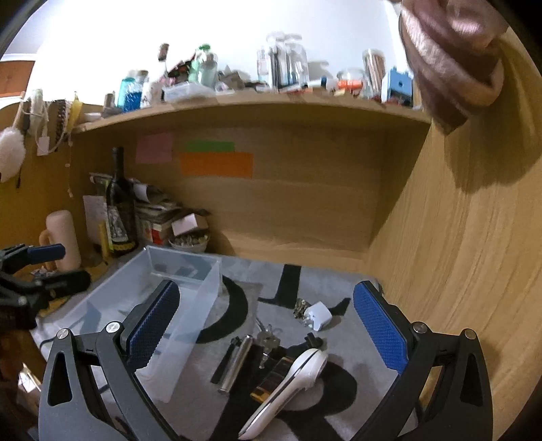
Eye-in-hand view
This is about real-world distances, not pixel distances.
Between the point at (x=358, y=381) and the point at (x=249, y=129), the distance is 533 mm.
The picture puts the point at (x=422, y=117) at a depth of 205 mm.
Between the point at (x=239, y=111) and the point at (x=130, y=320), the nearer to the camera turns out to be the point at (x=130, y=320).
